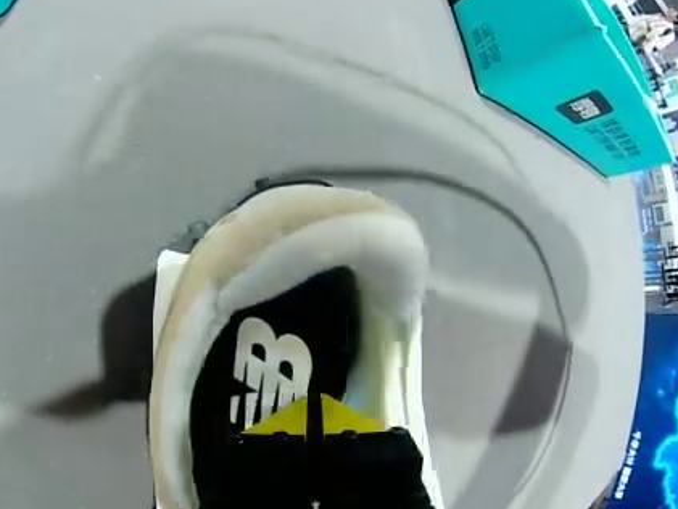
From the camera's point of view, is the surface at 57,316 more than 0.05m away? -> yes
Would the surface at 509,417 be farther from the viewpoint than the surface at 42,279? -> yes
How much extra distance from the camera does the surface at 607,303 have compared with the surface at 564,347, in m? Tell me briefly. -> 0.081m more distance.
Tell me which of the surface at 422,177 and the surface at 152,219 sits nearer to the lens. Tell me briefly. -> It's the surface at 152,219.
